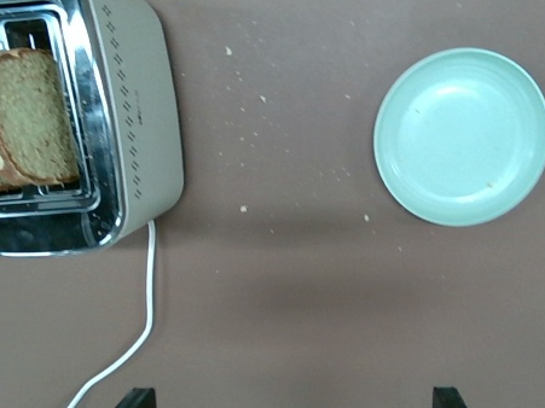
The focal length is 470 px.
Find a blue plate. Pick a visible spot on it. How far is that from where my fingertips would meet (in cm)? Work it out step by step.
Where the fingertips would meet: at (295, 396), depth ≈ 16.4 cm
Blue plate: at (462, 124), depth ≈ 54.1 cm
Ahead = object depth - fingertip depth = 54.1 - 16.4 = 37.7 cm
Right of the fingertips ≈ 16.9 cm
Down from the fingertips ≈ -17.2 cm
Distance = √(ahead² + right² + down²) = √(37.7² + 16.9² + (-17.2)²) = 44.8 cm
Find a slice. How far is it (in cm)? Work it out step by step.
Location: (19, 112)
Opposite edges: (8, 51), (31, 183)
Size in pixels = √((31 - 8)² + (183 - 51)²) = 134 px
True size ≈ 10.0 cm
Depth = focal length · true size / size in pixels = 470 · 10.0 / 134 = 35.1 cm
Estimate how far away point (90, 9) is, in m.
0.37
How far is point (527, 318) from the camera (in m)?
0.60
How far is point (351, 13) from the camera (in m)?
0.52
